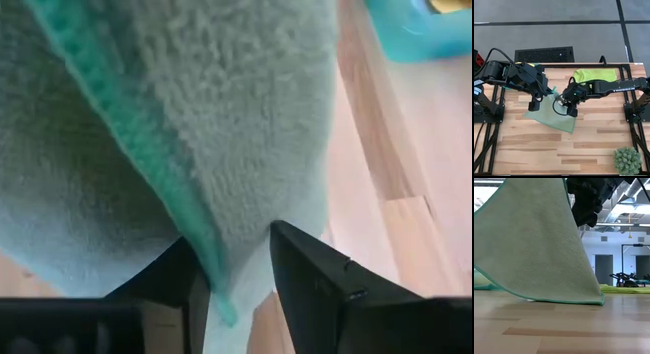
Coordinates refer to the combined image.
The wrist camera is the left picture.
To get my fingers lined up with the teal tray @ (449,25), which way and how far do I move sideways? 20.2 centimeters to the right
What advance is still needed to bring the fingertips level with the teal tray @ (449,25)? approximately 22.1 centimeters
